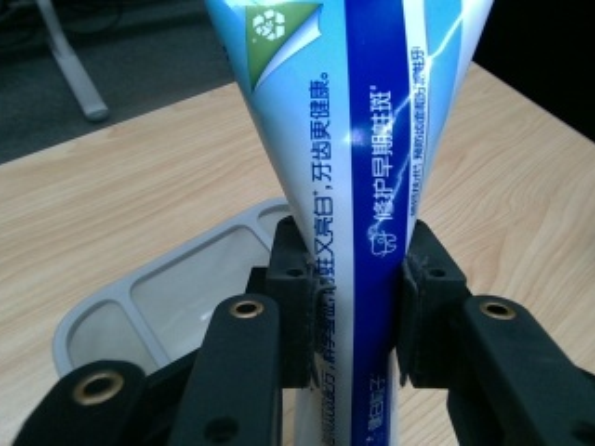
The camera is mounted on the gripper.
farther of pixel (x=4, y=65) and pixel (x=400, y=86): Pixel (x=4, y=65).
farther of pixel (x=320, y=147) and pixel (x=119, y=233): Pixel (x=119, y=233).
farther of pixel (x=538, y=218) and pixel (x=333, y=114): Pixel (x=538, y=218).
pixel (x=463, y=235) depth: 381 mm.
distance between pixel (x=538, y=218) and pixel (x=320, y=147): 404 mm.
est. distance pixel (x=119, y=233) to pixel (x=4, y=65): 1495 mm.
